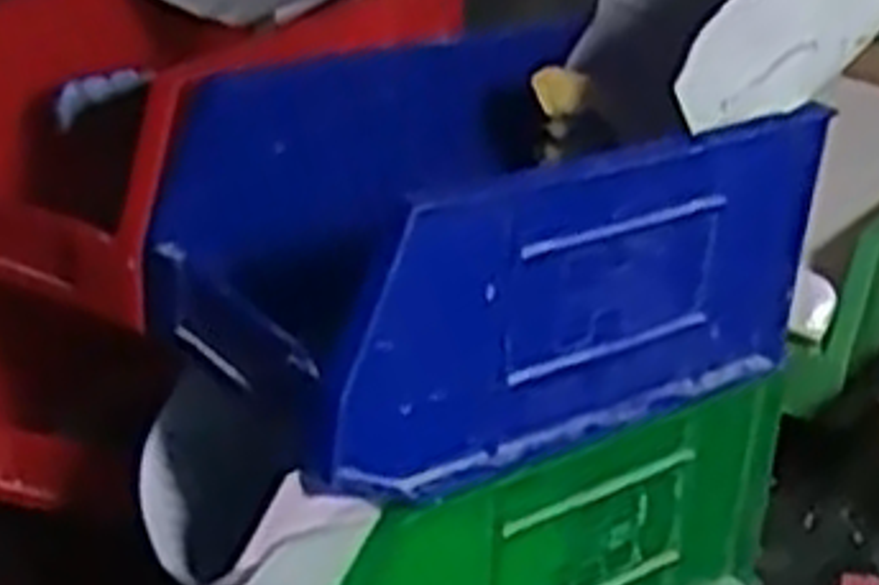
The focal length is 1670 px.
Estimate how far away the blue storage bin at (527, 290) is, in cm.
47.7
